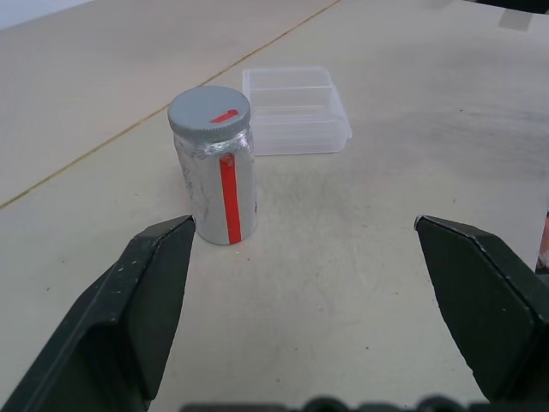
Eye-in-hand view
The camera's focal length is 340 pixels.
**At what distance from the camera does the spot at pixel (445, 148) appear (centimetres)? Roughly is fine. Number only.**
33

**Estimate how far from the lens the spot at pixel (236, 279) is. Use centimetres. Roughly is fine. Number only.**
23

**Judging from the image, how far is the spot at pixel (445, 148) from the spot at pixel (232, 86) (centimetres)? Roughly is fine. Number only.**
25

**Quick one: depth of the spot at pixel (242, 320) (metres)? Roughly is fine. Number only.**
0.21

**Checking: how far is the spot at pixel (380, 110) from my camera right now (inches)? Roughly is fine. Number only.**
15

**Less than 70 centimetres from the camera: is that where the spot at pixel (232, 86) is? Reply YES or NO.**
YES

